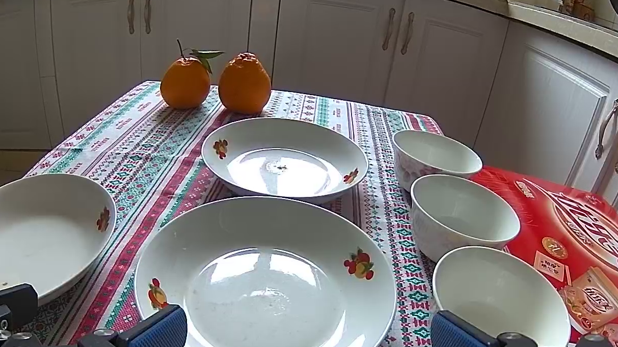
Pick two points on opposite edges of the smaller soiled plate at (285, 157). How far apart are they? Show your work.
Physical size ≈ 17.9 cm
Opposite edges: (202, 149), (366, 169)
Size in the image = √((366 - 202)² + (169 - 149)²) = 165 px
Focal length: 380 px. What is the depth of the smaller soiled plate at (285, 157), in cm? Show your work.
Distance = focal length · physical size / size in the image = 380 · 17.9 / 165 = 41.2 cm
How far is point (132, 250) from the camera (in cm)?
29.6
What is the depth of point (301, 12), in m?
1.03
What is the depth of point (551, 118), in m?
0.83
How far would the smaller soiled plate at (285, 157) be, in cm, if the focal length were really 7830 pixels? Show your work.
Distance = focal length · physical size / size in the image = 7830 · 17.9 / 165 = 849.4 cm
